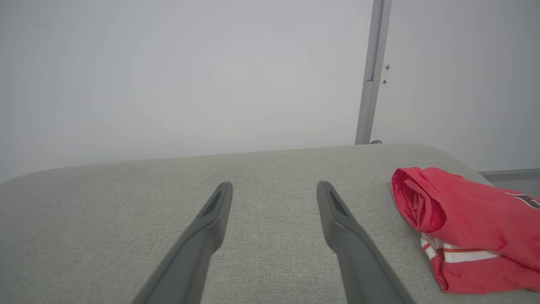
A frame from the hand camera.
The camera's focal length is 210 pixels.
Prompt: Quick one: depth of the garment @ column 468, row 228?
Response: 7.6 inches

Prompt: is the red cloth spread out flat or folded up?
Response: it's folded up into a bundle.

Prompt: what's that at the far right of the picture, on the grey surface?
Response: it's a red piece of fabric with white stripes, probably a piece of clothing.

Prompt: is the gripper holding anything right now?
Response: no, its jaws are apart with nothing between them.

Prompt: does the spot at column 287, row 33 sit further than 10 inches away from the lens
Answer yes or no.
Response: yes

